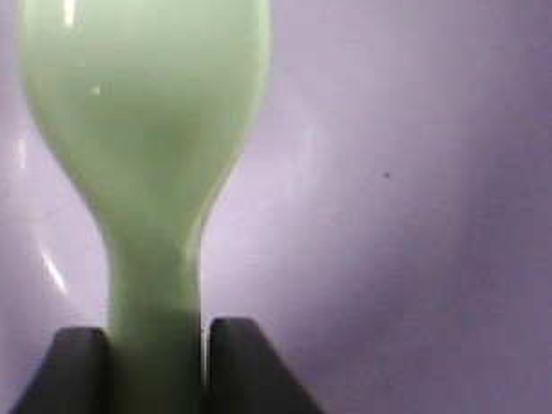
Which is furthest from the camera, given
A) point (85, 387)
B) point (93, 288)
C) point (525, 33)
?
point (93, 288)

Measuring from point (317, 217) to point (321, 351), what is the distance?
1.16 inches

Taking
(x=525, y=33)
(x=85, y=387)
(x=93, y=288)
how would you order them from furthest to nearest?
1. (x=93, y=288)
2. (x=525, y=33)
3. (x=85, y=387)

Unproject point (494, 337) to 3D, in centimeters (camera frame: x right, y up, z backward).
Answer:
(4.1, -2.4, -17.8)

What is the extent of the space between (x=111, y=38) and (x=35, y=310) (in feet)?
0.298

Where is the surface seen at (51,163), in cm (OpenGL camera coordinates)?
(-4.9, 0.9, -18.9)

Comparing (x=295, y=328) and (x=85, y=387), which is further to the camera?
(x=295, y=328)

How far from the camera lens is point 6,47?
0.528ft

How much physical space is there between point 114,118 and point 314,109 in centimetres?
9.1

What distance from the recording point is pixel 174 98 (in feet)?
0.369

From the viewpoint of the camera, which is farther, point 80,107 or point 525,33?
point 525,33

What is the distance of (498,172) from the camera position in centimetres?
18.3

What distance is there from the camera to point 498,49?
0.174 metres

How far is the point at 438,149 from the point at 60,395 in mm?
122

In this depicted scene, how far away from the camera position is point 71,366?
3.94 inches

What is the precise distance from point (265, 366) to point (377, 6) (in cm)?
10.3

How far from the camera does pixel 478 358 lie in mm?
178

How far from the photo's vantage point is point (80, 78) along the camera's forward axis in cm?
11.1

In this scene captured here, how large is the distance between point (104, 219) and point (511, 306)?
0.094 m

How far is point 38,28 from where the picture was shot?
10.9 centimetres

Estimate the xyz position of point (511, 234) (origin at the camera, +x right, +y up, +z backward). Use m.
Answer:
(0.045, -0.005, -0.181)

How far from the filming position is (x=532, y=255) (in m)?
0.177

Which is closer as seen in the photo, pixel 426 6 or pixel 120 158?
pixel 120 158
